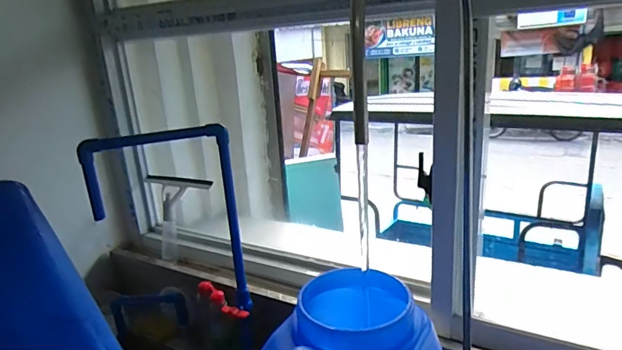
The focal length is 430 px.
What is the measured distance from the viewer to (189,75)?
1246mm

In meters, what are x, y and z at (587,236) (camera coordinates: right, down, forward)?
(1.140, 0.252, 1.783)

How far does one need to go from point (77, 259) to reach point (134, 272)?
17.0 centimetres

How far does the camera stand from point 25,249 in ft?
1.921

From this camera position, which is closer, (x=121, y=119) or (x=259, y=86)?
(x=121, y=119)

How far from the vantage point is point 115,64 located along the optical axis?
3.463 feet

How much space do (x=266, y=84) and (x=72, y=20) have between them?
56.4 centimetres

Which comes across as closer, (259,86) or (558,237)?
(259,86)

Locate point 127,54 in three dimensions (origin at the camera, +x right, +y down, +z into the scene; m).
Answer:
(-0.456, -0.300, 1.074)

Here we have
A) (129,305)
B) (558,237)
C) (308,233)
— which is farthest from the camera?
(558,237)

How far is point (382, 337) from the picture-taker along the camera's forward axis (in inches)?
14.93

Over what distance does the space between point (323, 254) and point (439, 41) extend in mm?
764

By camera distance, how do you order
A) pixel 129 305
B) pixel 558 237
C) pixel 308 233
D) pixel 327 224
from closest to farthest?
pixel 129 305
pixel 308 233
pixel 327 224
pixel 558 237

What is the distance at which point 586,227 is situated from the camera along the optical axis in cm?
181.1

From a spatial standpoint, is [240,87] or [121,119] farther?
[240,87]

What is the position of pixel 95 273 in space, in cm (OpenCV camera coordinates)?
(-54.1, 24.7, 108.4)

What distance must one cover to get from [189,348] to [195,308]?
8.9cm

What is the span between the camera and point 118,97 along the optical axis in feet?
3.580

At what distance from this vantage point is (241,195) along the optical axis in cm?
141.0

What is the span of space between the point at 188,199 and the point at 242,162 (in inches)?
7.93

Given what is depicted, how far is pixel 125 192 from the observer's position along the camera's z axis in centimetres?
115.7

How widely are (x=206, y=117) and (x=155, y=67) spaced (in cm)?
21.1

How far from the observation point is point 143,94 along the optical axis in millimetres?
1152
